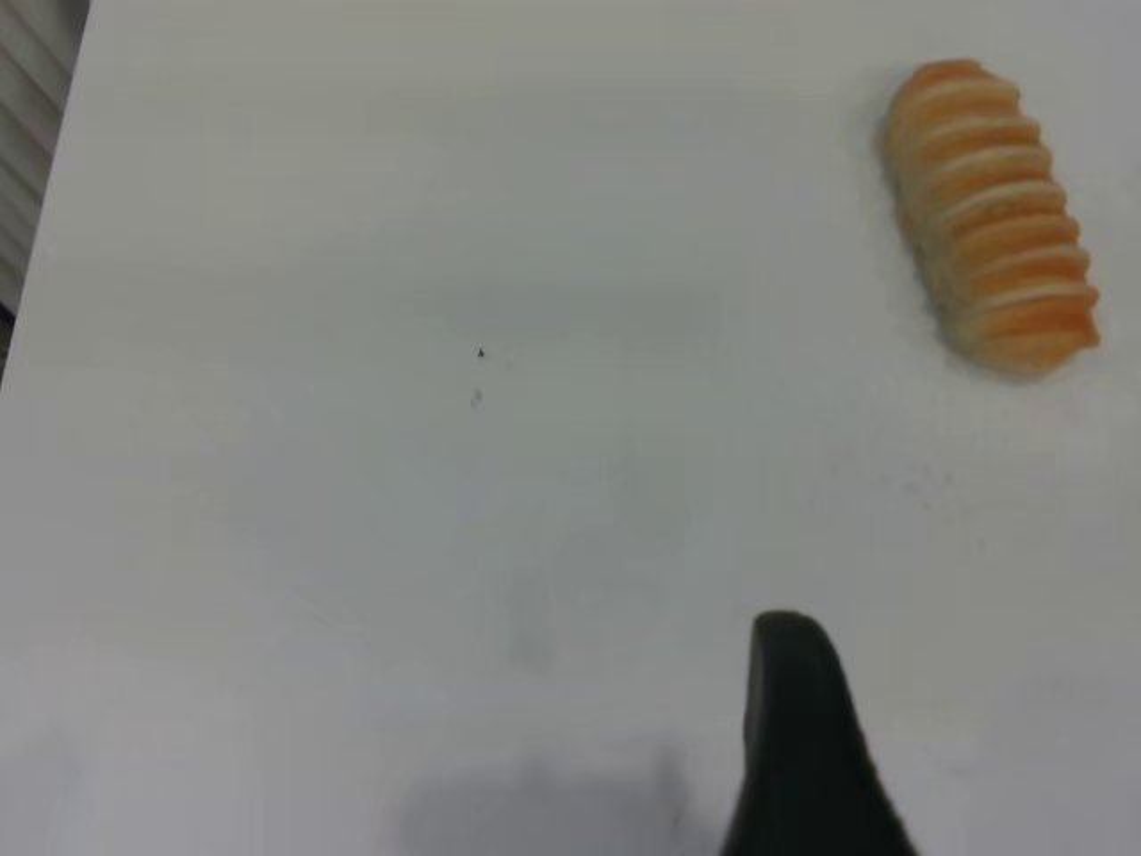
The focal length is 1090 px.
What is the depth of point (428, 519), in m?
0.453
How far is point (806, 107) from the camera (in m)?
0.513
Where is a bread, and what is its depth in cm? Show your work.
Position in the image: (992, 236)
Endpoints: (928, 64), (1045, 372)
Span in pixels = √((1045 - 928)² + (372 - 64)²) = 329 px
Physical span ≈ 14.6 cm
Distance = focal length · physical span / span in pixels = 1090 · 14.6 / 329 = 48.4 cm
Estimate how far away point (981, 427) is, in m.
0.458
